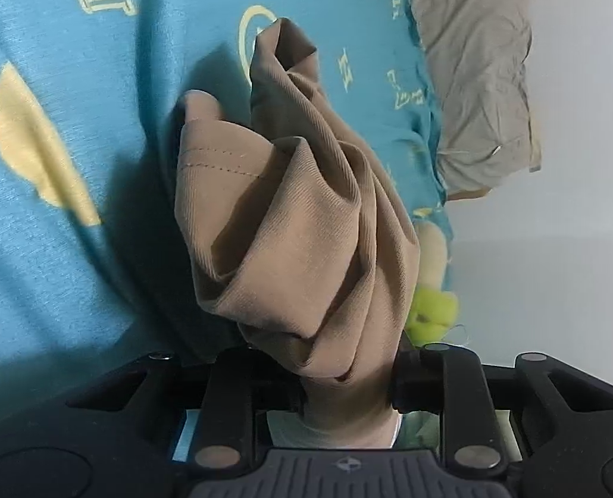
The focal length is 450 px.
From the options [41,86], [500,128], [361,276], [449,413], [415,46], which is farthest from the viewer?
[500,128]

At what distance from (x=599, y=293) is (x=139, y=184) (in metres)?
1.39

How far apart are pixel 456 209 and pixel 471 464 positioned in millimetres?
1478

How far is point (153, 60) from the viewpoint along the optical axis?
0.17 meters

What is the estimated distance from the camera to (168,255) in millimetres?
180

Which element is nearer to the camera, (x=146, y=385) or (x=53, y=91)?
(x=146, y=385)

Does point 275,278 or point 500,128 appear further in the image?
point 500,128

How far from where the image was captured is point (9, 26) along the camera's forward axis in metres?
0.11

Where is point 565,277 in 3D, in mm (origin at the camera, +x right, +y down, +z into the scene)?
(831, 104, 1260)

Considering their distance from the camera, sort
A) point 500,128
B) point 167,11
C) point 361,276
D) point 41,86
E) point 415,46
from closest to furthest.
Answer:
point 361,276, point 41,86, point 167,11, point 415,46, point 500,128

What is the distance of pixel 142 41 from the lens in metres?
0.17

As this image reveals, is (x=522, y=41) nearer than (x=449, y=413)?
No

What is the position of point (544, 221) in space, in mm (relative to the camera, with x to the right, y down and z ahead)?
(825, -87, 1385)

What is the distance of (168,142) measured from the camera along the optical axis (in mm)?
176

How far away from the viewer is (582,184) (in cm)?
125.4

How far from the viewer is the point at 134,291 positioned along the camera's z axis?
0.16 m

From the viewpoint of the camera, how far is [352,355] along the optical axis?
0.321 ft

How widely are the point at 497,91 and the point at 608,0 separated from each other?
0.47 meters

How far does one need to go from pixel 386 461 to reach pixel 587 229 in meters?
1.62

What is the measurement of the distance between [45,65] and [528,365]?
0.17m

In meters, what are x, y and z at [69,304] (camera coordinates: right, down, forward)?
(-0.082, 0.020, 0.137)

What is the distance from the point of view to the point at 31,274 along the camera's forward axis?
0.408 ft

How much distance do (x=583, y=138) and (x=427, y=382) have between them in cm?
139.4
